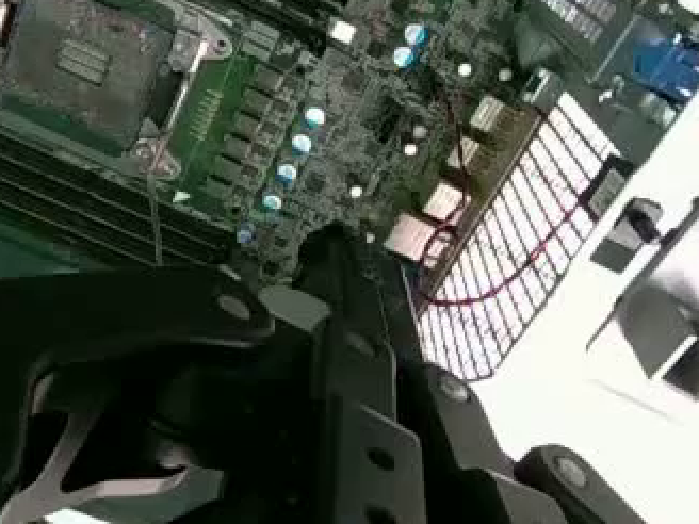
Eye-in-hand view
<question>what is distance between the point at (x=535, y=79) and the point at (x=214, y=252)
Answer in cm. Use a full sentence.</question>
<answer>The vector from the point at (x=535, y=79) to the point at (x=214, y=252) has a length of 15.1 cm.</answer>
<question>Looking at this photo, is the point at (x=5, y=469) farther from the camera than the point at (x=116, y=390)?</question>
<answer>No</answer>
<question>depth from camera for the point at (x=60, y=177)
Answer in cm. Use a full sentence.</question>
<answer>The estimated depth of the point at (x=60, y=177) from the camera is 35.7 cm.</answer>
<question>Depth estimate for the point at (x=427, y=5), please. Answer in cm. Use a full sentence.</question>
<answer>The point at (x=427, y=5) appears at a camera distance of 33.2 cm.</answer>
